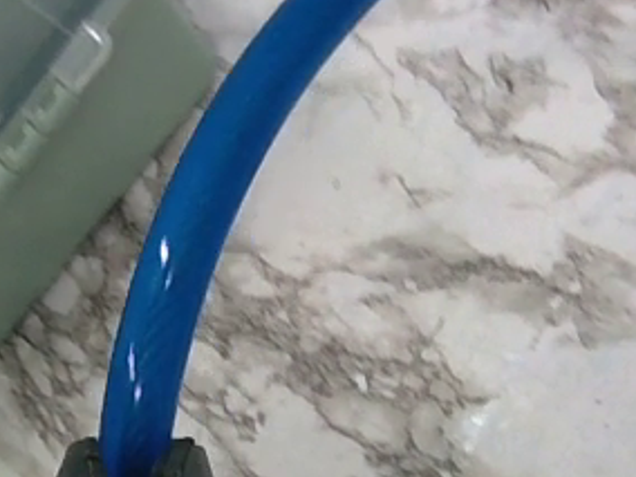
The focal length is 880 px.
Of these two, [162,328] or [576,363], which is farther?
[576,363]

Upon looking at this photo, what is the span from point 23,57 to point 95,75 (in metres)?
0.031

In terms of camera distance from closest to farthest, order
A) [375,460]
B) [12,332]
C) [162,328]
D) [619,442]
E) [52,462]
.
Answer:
[162,328], [619,442], [375,460], [52,462], [12,332]

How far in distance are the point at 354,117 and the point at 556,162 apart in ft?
0.306

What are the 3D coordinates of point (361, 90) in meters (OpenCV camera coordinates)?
(0.019, -0.068, 0.430)

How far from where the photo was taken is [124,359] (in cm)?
12.8

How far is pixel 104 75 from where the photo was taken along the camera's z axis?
1.210 feet

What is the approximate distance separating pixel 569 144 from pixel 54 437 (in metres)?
0.281

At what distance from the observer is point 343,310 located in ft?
1.322

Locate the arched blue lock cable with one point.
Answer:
(202, 186)

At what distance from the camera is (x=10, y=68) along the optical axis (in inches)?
13.38

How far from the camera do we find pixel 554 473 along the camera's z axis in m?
0.356

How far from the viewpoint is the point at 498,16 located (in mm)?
417

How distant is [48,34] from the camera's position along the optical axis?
343 millimetres

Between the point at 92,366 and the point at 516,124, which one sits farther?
the point at 92,366

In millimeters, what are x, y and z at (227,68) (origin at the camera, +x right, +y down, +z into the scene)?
(-48, -86, 461)

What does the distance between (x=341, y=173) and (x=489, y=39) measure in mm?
86

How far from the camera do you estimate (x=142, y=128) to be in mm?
425
